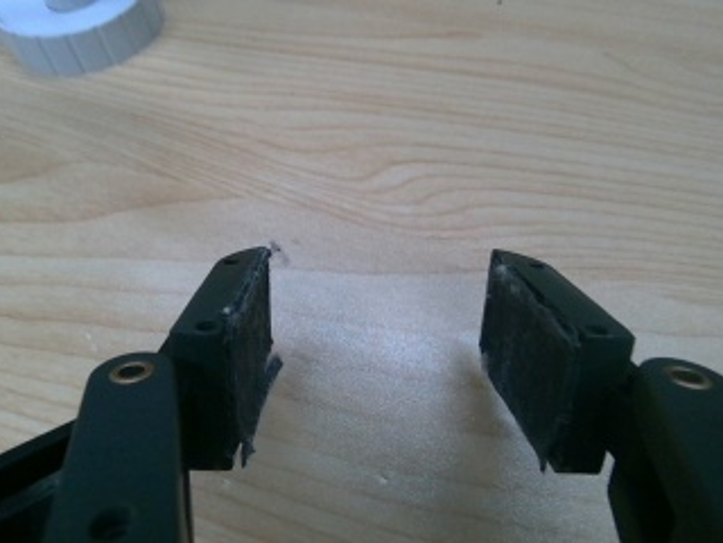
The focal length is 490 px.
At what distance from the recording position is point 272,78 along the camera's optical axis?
0.17 m

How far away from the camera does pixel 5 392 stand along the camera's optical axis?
11.2 cm

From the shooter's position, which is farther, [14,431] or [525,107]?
[525,107]

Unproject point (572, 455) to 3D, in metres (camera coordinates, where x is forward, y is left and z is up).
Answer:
(0.077, -0.032, -0.028)

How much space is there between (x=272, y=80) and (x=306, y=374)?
0.11m

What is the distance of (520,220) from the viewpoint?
0.14 m

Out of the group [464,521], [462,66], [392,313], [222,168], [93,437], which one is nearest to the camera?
[93,437]

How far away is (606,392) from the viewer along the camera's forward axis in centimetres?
7.3

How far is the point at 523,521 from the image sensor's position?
100 millimetres

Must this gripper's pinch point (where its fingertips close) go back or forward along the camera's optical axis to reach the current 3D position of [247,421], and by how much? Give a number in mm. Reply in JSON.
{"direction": "back", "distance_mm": 33}

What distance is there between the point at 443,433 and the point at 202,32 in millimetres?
168

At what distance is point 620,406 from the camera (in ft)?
0.24

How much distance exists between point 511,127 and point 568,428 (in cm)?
10.9

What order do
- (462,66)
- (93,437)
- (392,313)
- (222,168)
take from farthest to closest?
(462,66)
(222,168)
(392,313)
(93,437)

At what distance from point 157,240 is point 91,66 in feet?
0.28

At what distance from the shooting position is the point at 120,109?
0.534 ft

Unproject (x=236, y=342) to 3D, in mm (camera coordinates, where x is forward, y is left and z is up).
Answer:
(73, 19, -11)

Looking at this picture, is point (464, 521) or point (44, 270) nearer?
point (464, 521)

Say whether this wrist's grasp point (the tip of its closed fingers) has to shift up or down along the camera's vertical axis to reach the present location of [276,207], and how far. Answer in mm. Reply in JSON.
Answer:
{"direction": "up", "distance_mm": 25}

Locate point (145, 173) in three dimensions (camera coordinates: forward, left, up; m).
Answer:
(0.148, 0.067, 0.030)

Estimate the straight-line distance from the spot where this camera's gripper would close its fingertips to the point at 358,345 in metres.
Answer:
0.01

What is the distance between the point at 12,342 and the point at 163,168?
0.06 metres

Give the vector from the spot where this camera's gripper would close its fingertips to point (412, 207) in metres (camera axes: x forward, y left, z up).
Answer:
(0.029, -0.011, 0.025)

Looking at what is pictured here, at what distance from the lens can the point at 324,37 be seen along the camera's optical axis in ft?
0.60

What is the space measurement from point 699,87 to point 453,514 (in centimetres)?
16.0

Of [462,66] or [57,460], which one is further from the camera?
[462,66]

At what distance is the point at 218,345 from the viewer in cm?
7.0
